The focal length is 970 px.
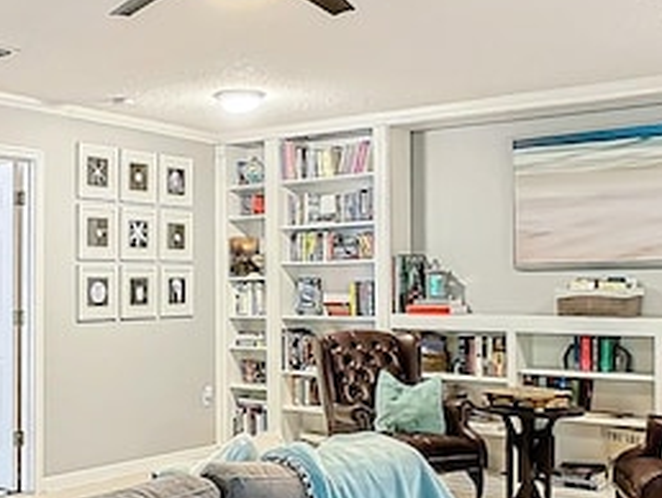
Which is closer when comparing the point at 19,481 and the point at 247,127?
the point at 19,481

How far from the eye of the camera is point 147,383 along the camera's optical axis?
6432 millimetres

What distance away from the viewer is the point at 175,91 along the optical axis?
5457mm

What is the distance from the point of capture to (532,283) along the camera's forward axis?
20.7 feet

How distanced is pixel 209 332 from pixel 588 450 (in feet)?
8.59

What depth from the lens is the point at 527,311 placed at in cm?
630

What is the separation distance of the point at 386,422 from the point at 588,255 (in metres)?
1.66

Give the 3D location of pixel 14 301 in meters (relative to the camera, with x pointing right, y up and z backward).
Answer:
(-1.91, -0.31, -5.64)

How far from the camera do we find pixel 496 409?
497cm

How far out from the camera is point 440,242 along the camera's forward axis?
6.68 m

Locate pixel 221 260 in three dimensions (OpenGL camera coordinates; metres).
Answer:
(-0.81, -0.09, -7.09)

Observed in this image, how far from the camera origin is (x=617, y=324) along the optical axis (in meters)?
5.71

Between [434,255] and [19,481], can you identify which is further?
[434,255]

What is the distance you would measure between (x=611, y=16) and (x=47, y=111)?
316cm

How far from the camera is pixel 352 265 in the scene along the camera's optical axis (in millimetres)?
6870

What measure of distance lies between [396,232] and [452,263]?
42 cm

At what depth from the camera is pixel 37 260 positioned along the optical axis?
18.5 ft

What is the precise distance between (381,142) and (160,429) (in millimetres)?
2418

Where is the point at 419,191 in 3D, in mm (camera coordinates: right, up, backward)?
(560, 380, -6772)

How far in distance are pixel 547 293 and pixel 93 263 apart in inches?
110
